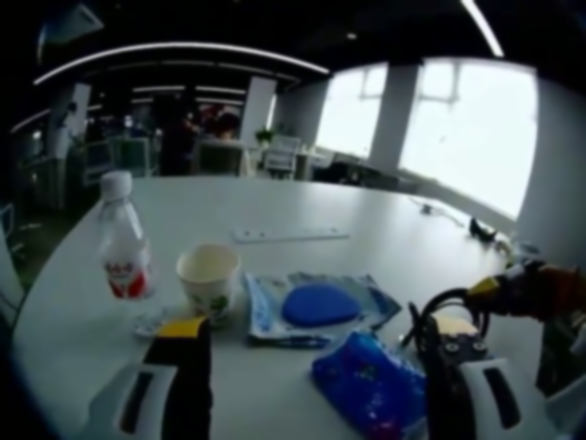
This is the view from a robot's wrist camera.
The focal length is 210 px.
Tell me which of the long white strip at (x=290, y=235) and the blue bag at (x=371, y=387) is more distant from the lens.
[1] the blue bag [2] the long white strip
2
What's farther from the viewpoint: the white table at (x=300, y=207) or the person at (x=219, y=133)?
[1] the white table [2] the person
2
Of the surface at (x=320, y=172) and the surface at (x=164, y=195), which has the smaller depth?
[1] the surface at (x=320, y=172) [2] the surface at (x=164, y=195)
2
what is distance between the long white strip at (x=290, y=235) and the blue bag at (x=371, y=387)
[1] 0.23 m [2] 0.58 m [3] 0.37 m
3
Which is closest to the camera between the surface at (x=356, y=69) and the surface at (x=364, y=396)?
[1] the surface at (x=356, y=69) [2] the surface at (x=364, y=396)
2
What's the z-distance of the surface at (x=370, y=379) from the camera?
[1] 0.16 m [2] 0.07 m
1
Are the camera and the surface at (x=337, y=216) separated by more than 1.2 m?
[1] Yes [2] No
2
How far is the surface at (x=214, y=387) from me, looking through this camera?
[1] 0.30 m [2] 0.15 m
2
